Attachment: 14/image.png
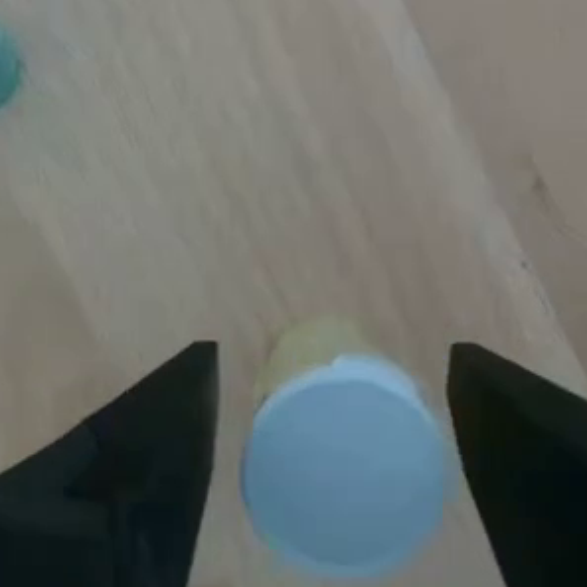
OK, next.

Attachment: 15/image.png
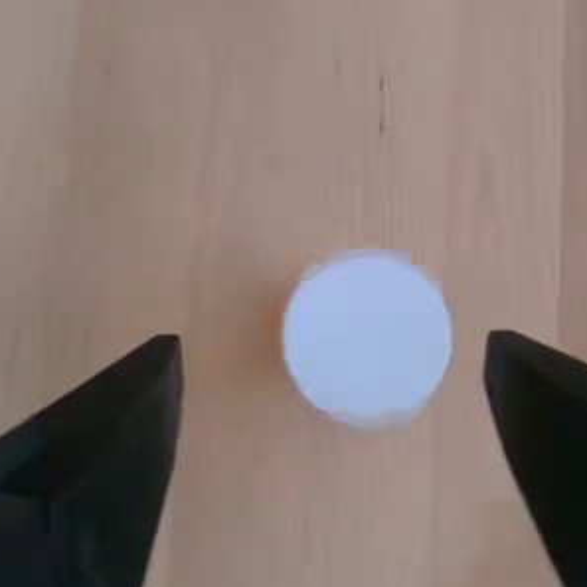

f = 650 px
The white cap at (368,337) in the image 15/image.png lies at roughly 0.170 metres from the camera.
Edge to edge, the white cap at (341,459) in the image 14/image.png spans 0.026 metres.
